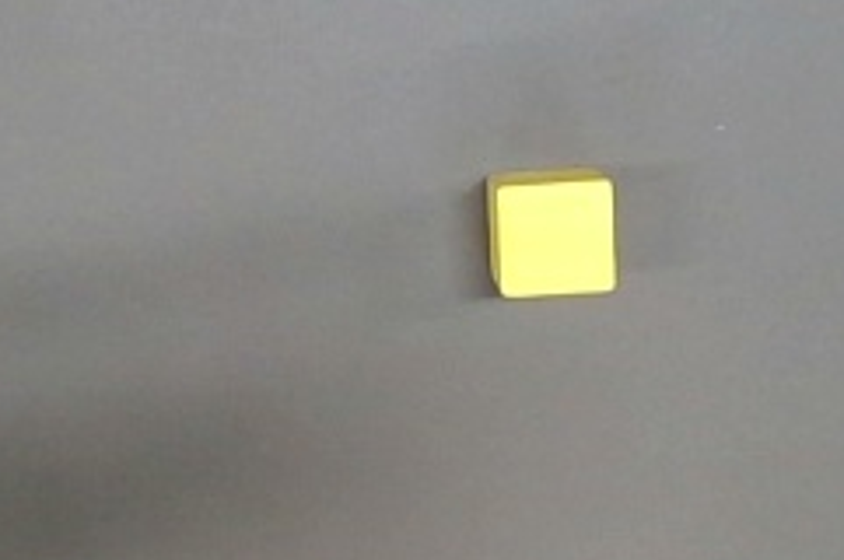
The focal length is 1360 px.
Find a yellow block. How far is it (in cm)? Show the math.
Location: (551, 232)
Opposite edges: (489, 238), (618, 230)
Size in pixels = √((618 - 489)² + (238 - 230)²) = 129 px
Real size ≈ 5.6 cm
Depth = focal length · real size / size in pixels = 1360 · 5.6 / 129 = 59.0 cm
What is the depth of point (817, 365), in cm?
64.5
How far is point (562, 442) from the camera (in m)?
0.66
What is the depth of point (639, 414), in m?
0.65
